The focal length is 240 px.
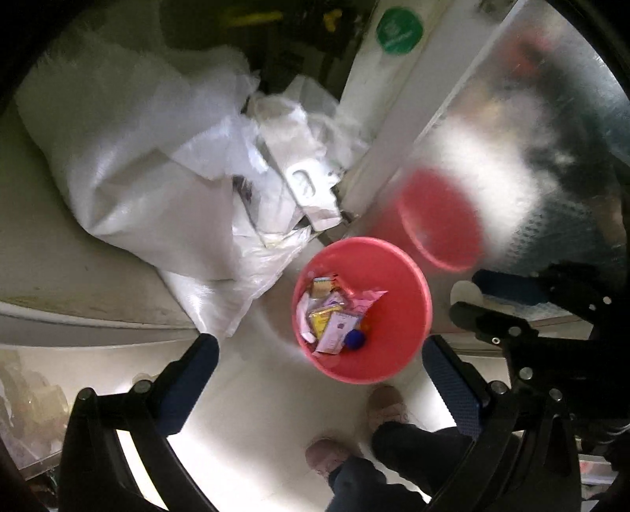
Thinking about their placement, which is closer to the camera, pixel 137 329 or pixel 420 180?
pixel 137 329

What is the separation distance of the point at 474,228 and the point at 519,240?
0.196 ft

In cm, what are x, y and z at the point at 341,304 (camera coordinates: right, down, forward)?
(4.9, 7.9, 47.7)

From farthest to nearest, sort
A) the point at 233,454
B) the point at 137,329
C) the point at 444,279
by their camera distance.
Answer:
the point at 233,454, the point at 444,279, the point at 137,329

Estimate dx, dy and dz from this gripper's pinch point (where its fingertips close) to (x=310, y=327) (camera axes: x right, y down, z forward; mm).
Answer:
(-14, 91, 337)

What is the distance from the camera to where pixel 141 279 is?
26.4cm

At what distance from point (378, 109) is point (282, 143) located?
127 mm

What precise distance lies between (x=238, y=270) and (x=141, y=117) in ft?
1.028

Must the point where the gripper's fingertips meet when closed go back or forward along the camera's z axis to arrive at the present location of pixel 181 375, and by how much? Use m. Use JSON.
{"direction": "back", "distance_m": 0.059}

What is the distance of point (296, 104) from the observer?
0.760 feet

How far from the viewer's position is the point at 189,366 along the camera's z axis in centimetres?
7.7

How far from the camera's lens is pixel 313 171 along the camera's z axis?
0.336 m

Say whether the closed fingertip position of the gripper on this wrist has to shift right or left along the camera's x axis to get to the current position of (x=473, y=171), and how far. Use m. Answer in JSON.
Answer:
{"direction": "right", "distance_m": 0.155}

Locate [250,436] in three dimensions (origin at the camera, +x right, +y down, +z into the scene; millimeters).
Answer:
(-156, 402, 442)

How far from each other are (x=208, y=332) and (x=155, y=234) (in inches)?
9.43

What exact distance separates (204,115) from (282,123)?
0.124 meters

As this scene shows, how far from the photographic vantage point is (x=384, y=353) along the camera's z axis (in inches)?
15.74

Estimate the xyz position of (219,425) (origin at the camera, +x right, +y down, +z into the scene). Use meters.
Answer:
(-0.228, 0.373, 0.433)

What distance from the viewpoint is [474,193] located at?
20.4 cm

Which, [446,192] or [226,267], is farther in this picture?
[226,267]

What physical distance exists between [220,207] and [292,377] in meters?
0.408

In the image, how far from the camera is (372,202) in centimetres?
34.5

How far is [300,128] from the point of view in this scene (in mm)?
261

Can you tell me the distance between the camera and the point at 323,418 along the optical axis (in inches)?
19.22

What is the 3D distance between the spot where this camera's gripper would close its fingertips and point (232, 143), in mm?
157

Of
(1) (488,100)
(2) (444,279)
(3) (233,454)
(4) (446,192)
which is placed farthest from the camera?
(3) (233,454)

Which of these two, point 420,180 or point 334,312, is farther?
point 334,312
